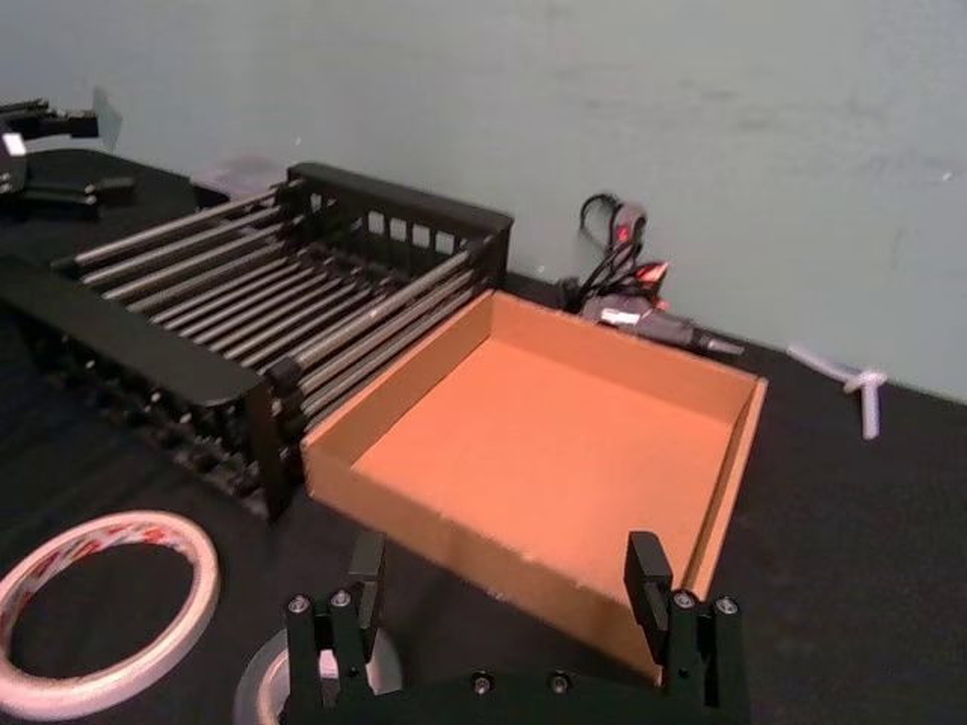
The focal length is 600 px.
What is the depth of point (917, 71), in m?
0.351
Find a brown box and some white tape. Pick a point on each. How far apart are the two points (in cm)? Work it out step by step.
Brown box: pixel (535, 434), depth ≈ 37.8 cm
White tape: pixel (35, 698), depth ≈ 22.2 cm
Difference in the image plane ≈ 21.7 cm
Depth difference = 37.8 − 22.2 = 15.6 cm
Straight-line distance = √(difference in the image plane² + depth difference²) = √(21.7² + 15.6²) = 26.7 cm
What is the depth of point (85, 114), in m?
0.419
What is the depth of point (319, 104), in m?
0.597
